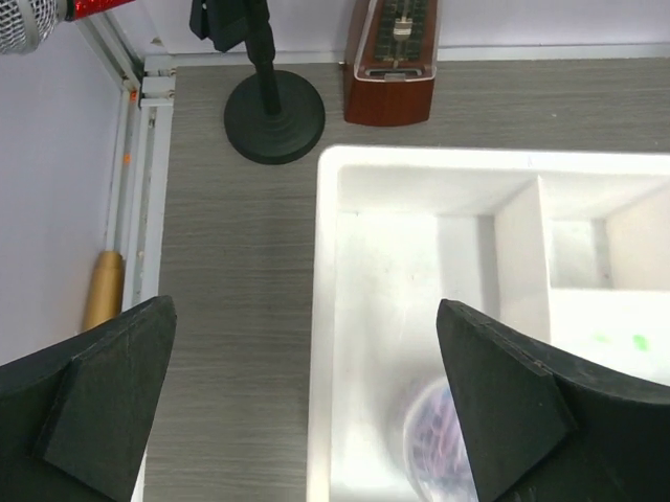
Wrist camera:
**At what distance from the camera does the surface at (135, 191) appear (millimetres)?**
Its depth is about 495 mm.

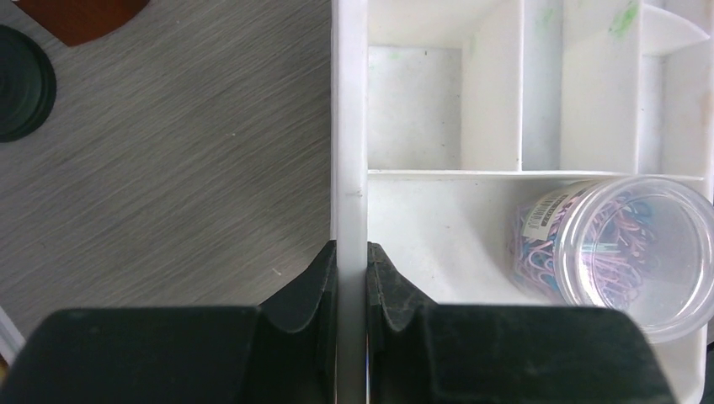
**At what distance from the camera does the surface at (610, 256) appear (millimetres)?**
Its depth is about 152 mm.

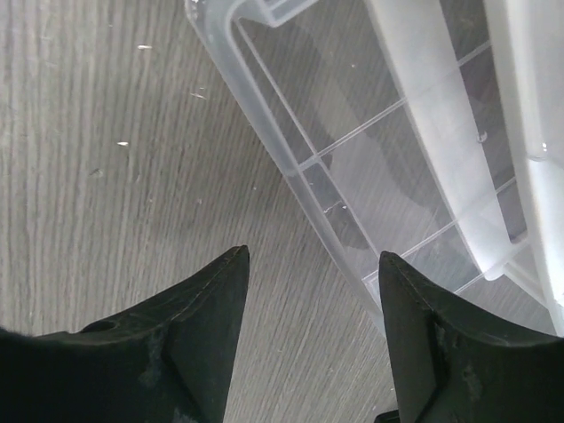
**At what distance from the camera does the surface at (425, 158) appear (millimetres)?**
Its depth is about 188 mm.

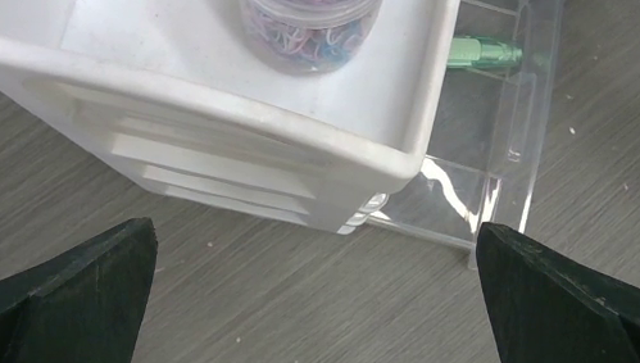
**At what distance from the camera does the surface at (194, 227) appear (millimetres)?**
Its depth is about 424 mm.

